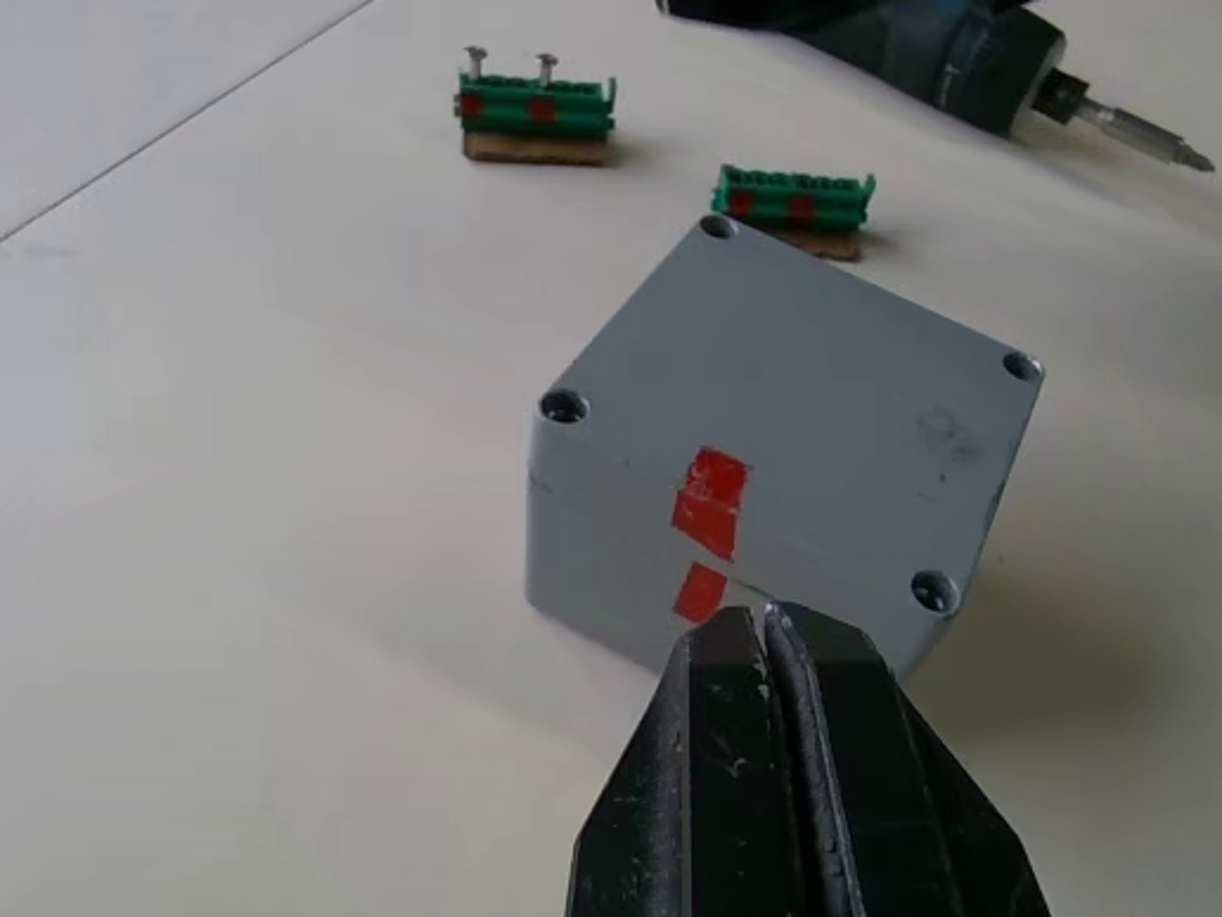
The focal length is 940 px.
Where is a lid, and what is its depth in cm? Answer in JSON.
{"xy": [822, 392], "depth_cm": 17.3}
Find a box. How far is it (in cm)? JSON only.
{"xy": [692, 558], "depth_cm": 16.5}
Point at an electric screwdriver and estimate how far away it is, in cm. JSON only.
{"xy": [953, 53], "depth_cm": 32.8}
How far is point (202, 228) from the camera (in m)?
0.254
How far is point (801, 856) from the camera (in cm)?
6.4
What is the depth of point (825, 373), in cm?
17.6
